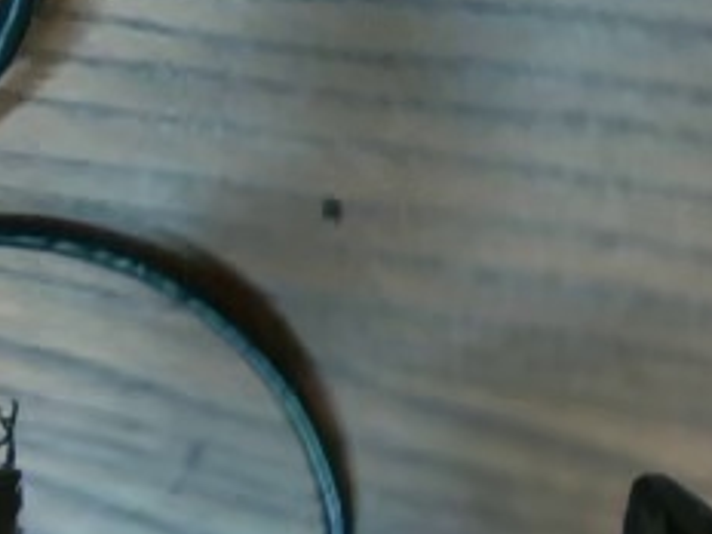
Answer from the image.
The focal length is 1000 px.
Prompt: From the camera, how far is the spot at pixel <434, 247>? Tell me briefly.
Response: The depth at the spot at pixel <434, 247> is 16.0cm.

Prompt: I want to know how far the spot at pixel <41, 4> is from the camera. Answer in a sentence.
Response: Seen from the camera, the spot at pixel <41, 4> lies at a depth of 15.2cm.

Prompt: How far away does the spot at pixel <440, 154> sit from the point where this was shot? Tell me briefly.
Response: The depth of the spot at pixel <440, 154> is 15.7cm.

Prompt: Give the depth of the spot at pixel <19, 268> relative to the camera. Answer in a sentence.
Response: Relative to the camera, the spot at pixel <19, 268> sits at a depth of 16.2cm.

